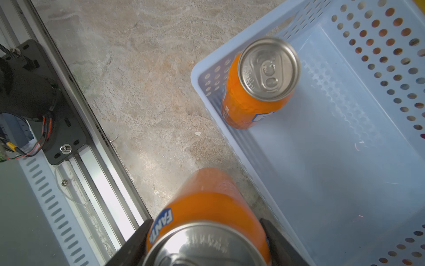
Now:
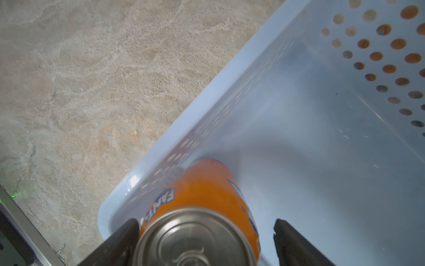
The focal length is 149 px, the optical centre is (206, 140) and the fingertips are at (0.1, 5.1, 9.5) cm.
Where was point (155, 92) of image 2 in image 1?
[212, 38]
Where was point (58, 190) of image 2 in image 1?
[122, 93]
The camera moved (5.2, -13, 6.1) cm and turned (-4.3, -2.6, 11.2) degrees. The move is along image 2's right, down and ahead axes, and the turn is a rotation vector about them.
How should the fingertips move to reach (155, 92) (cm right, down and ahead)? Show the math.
In image 1: (212, 38)
Lens distortion: small, but non-square pixels can throw off triangulation
Depth ≈ 18.8 cm
Right of the camera ≈ -6.4 cm
Down from the camera ≈ -5.6 cm
Offset = (right, down, depth) - fingertips = (-6.4, -5.6, 18.8) - (0.1, 5.1, 9.5) = (-6.5, -10.7, 9.3) cm
Would the fingertips close on that exact spot? no
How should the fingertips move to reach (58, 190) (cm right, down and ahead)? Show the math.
In image 1: (122, 93)
Lens distortion: small, but non-square pixels can throw off triangulation
Depth ≈ 20.1 cm
Right of the camera ≈ -19.9 cm
Down from the camera ≈ 6.3 cm
Offset = (right, down, depth) - fingertips = (-19.9, 6.3, 20.1) - (0.1, 5.1, 9.5) = (-20.0, 1.2, 10.6) cm
Would the fingertips close on that exact spot? no
